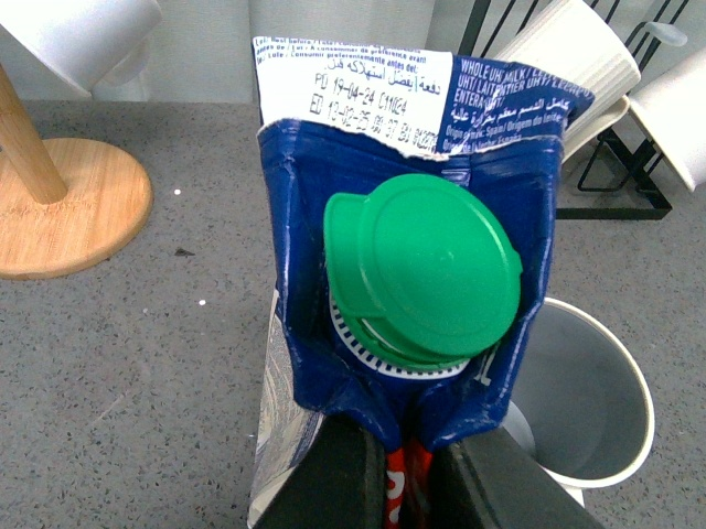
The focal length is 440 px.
* **the cup near column 585, row 386 distance to camera:** 21.7 centimetres
* **depth reading for the blue carton near column 297, row 241:** 7.2 centimetres
